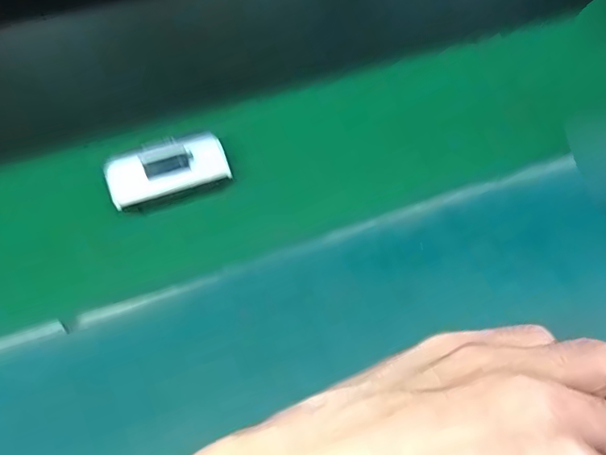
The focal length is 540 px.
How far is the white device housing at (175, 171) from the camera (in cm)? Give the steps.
Edges: (107, 188), (225, 153)
Physical size ≈ 7.9 cm
Apparent size = √((225 - 107)² + (188 - 153)²) = 123 px
Depth = focal length · physical size / apparent size = 540 · 7.9 / 123 = 34.7 cm
